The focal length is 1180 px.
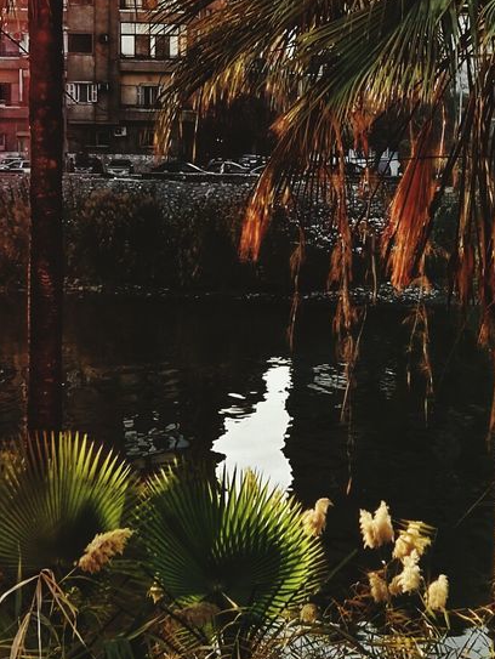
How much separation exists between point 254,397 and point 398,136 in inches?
393

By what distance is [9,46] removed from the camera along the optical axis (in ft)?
34.5

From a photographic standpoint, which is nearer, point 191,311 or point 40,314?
point 40,314

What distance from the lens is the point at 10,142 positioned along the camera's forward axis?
1234 cm

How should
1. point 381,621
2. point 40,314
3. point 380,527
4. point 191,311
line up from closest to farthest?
1. point 380,527
2. point 381,621
3. point 40,314
4. point 191,311

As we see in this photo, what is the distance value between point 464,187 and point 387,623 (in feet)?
4.86

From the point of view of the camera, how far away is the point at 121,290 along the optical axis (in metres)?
12.5

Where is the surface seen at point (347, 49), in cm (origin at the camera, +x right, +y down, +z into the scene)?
(34, -94, 391)

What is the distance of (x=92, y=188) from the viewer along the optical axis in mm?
10488

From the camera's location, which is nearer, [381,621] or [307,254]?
[381,621]

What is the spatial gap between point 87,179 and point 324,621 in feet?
23.0

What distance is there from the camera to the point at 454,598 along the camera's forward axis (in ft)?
34.9

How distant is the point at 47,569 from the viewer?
3267 mm

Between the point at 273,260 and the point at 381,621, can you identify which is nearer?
the point at 381,621

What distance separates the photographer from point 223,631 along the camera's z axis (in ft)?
10.7

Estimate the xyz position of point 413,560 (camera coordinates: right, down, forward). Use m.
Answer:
(0.46, 0.63, 3.27)

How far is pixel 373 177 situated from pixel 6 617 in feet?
6.87

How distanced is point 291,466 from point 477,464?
85.1 inches

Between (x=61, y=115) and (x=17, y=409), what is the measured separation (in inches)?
291

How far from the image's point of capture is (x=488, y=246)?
12.9 ft

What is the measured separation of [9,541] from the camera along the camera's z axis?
11.5 feet

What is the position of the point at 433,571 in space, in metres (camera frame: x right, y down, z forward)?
(1.71, 2.21, 10.93)

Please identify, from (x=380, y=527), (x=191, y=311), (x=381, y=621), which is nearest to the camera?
(x=380, y=527)
